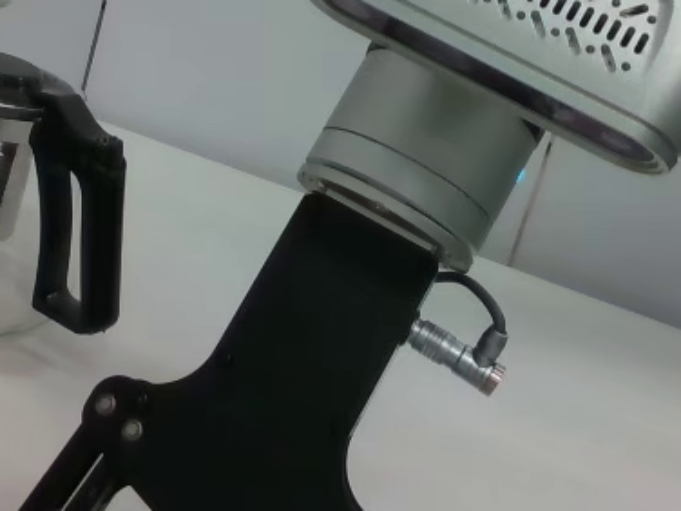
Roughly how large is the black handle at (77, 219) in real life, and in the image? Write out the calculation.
Real size ≈ 10.9 cm
Endpoints: (77, 95), (77, 332)
Size in pixels = 332 − 95 = 237 px
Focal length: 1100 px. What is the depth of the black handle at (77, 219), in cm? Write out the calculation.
Distance = focal length × real size ÷ size in pixels = 1100 × 10.9 ÷ 237 = 50.6 cm
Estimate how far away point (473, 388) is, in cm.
61.5
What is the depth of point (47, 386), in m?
0.490
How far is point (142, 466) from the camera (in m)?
0.308
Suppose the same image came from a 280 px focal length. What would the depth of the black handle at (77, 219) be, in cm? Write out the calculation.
Distance = focal length × real size ÷ size in pixels = 280 × 10.9 ÷ 237 = 12.9 cm
